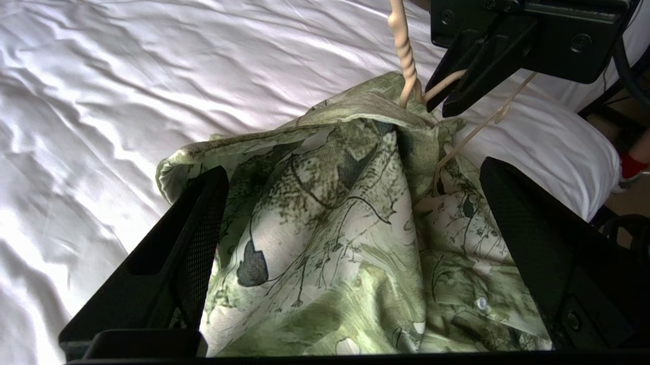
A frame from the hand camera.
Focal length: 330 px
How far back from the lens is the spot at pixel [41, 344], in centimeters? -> 26.4 cm
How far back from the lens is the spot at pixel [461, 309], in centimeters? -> 32.4 cm
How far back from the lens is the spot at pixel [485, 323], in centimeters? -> 33.1 cm
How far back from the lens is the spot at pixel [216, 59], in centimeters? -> 43.9 cm
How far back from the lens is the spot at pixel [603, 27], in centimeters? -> 16.7 cm
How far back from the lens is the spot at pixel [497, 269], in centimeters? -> 35.3 cm
